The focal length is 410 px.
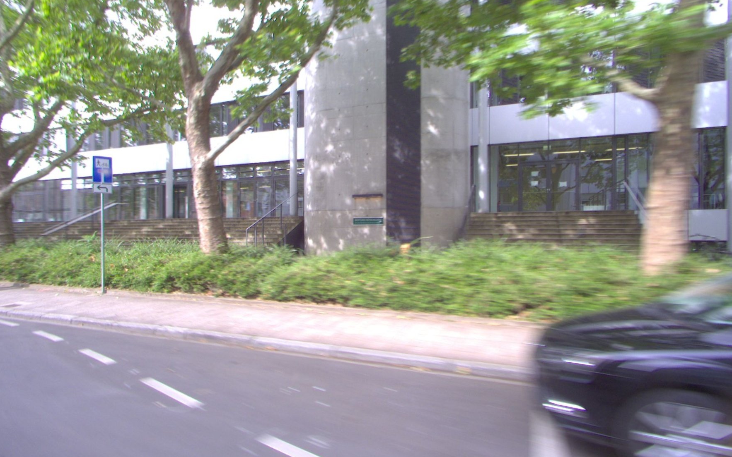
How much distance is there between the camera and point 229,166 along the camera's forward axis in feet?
81.1

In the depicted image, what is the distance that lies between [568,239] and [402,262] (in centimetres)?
649

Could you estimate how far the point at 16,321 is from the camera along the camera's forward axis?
284 inches

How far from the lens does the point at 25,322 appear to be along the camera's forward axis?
7.16 m

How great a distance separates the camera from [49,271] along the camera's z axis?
10942 mm

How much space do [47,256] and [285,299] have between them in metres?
9.28

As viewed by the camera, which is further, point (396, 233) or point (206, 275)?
point (396, 233)

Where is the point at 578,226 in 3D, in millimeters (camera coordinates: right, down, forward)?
(6818, -64, 13249)

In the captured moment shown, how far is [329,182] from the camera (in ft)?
54.6

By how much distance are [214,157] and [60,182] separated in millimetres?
37552

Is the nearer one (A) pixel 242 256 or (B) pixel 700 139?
(B) pixel 700 139

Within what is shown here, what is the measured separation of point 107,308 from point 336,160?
1029 centimetres

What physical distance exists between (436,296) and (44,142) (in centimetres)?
1711

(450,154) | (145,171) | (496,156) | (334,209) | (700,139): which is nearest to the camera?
(700,139)

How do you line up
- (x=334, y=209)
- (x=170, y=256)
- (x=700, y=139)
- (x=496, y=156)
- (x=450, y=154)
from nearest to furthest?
(x=700, y=139)
(x=170, y=256)
(x=450, y=154)
(x=334, y=209)
(x=496, y=156)

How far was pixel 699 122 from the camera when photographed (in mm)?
6215

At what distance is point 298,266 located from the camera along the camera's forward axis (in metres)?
8.70

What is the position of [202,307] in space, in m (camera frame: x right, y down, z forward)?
(-3.26, 1.52, 8.03)

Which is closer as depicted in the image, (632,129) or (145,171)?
(632,129)

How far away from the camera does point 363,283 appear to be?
26.1ft

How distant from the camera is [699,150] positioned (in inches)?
245

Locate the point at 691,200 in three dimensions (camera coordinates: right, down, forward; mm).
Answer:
(4909, -401, 6275)

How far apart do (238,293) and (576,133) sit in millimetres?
15872
